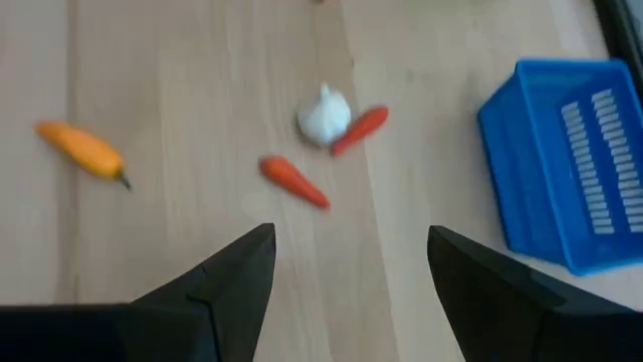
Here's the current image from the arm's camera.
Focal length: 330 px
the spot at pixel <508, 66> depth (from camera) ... 0.30 metres
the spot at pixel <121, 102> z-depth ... 0.21 metres
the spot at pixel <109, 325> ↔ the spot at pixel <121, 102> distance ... 0.21 metres
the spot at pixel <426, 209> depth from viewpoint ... 0.25 metres
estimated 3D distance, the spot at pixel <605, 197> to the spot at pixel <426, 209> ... 0.16 metres
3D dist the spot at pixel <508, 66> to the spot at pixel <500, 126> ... 0.09 metres
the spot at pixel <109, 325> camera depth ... 0.03 metres
